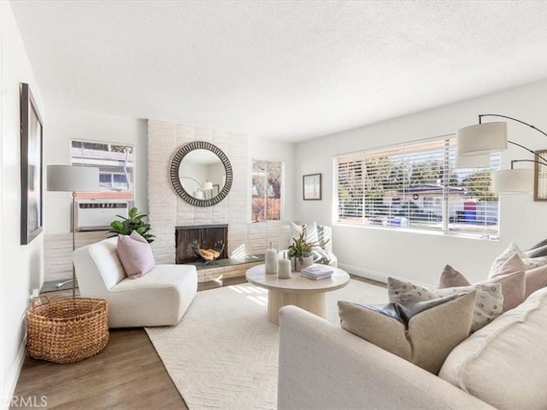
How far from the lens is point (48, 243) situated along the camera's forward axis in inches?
152

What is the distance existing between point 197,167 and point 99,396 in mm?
3613

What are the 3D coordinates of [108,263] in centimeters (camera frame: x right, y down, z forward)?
(-162, 57, 284)

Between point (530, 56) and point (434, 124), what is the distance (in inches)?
55.4

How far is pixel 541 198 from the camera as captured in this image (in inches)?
117

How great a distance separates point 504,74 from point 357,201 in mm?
2613

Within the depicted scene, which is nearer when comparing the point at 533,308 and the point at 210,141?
the point at 533,308

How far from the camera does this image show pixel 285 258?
9.98 ft

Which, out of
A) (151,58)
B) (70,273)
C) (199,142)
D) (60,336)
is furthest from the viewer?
(199,142)

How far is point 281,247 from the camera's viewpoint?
5207 mm

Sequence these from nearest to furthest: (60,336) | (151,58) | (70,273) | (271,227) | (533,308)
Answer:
(533,308), (60,336), (151,58), (70,273), (271,227)

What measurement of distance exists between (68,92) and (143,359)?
309cm

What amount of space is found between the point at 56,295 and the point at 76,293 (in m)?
0.24

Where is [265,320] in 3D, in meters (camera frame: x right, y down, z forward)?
(-0.08, 1.18, 2.98)

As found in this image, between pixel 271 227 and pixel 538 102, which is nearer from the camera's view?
pixel 538 102

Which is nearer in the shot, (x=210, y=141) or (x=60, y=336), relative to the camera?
(x=60, y=336)

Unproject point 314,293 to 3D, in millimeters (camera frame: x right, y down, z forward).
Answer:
(375, 804, 2645)

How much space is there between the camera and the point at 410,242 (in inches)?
161

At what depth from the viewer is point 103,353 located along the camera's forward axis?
233 centimetres

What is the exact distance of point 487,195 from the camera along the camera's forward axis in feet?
11.3

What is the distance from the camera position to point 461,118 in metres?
3.59

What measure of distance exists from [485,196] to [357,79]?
2.11 meters

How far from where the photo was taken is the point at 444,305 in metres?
1.02
